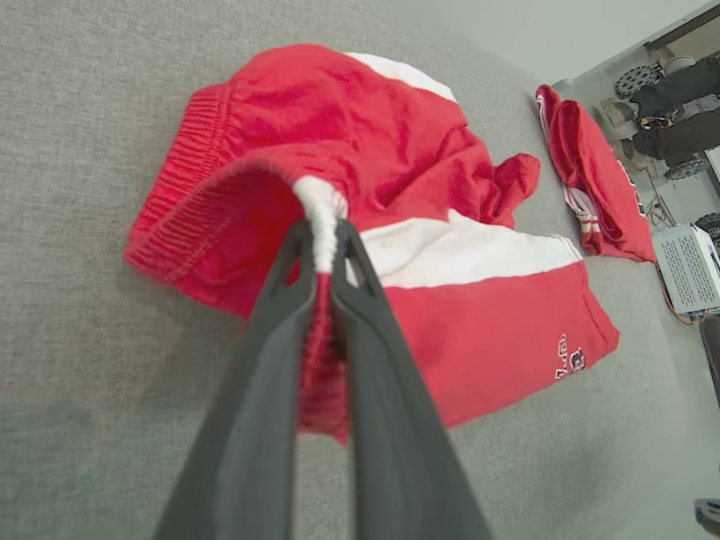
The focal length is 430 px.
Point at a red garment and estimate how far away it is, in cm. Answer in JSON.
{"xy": [353, 123], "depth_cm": 22.6}
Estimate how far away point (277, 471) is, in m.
0.056
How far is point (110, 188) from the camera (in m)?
0.170
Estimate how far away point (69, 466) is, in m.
0.135
